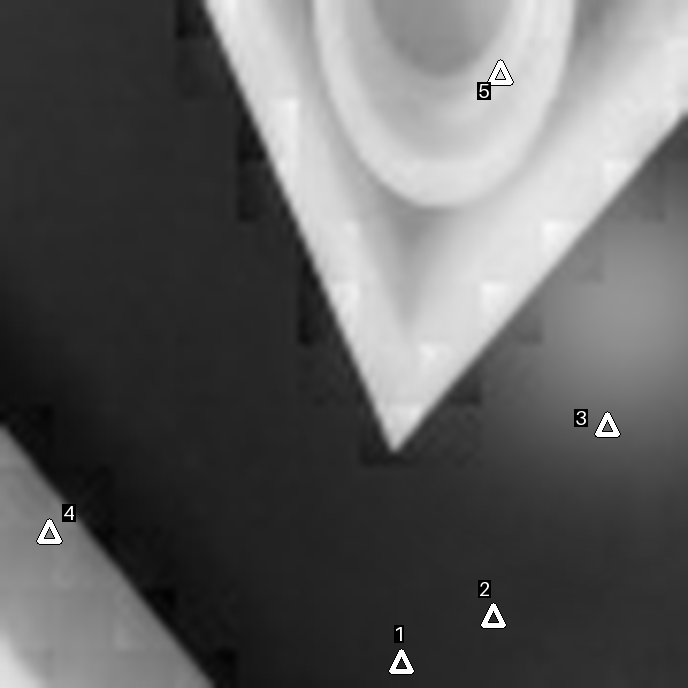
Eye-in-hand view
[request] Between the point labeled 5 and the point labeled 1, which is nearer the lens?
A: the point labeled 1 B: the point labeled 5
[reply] B
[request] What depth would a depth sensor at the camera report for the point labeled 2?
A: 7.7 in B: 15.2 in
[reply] A
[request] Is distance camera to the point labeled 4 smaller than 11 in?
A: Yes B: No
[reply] A
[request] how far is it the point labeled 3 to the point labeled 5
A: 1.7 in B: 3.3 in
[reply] A
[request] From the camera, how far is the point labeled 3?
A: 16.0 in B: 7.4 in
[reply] B
